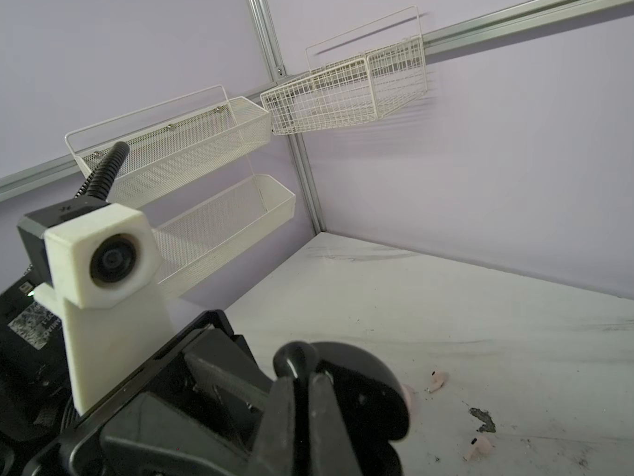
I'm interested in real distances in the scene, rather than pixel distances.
How far from the point at column 547, row 120 is the point at column 323, row 87? Round it. -> 41cm or so.
The point at column 547, row 120 is less than 23cm from camera, true? Write 1 for yes and 0 for no. -> 0
is the point at column 399, row 329 further away than 100cm from cam
Write 1 for yes and 0 for no. -> 0
depth of the point at column 323, row 87
Round it. -> Approximately 68cm.
What's the depth of the point at column 102, row 210 in this frame? Round it. -> Approximately 12cm.
